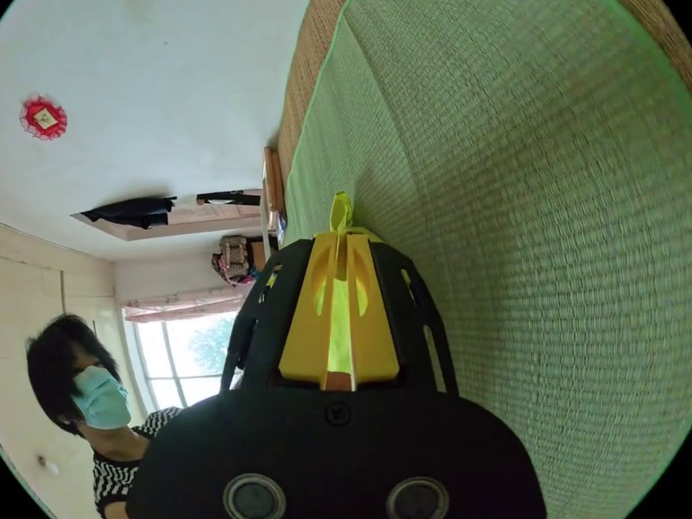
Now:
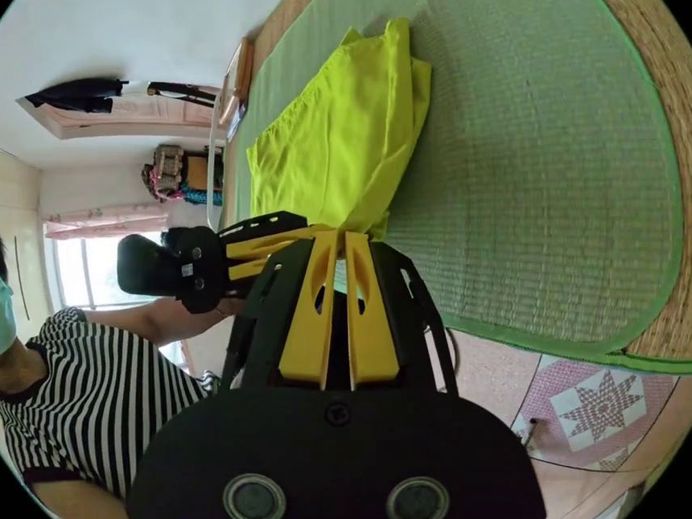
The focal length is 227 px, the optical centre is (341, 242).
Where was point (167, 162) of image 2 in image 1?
[233, 252]
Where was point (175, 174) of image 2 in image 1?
[242, 261]
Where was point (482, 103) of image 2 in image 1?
[478, 346]
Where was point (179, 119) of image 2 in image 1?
[235, 214]
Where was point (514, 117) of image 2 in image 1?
[511, 378]
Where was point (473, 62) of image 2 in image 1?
[470, 281]
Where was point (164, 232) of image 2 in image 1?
[240, 311]
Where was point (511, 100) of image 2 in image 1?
[512, 355]
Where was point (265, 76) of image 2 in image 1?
[291, 193]
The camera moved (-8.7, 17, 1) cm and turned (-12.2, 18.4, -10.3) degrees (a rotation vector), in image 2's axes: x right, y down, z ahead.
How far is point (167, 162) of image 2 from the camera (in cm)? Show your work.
In image 1: (233, 252)
Lens distortion: too large to triangulate
Depth by eye ≈ 167.8 cm
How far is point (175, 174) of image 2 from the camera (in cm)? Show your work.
In image 1: (242, 261)
Lens distortion: too large to triangulate
Depth by eye ≈ 173.9 cm
